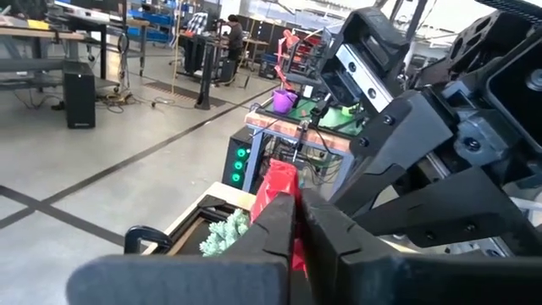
<question>I'd like the distance from the camera to the red packet at pixel (x=278, y=185).
A. 10.2 cm B. 2.6 cm C. 20.3 cm D. 5.1 cm</question>
<answer>A. 10.2 cm</answer>
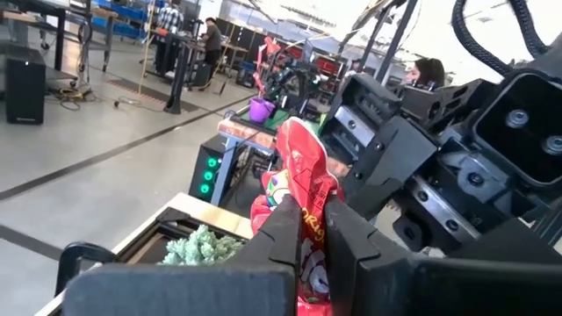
<question>I'd like the distance from the camera to the red candy bag at pixel (x=302, y=179).
A. 23.0 cm B. 50.1 cm C. 4.9 cm D. 10.6 cm</question>
<answer>D. 10.6 cm</answer>
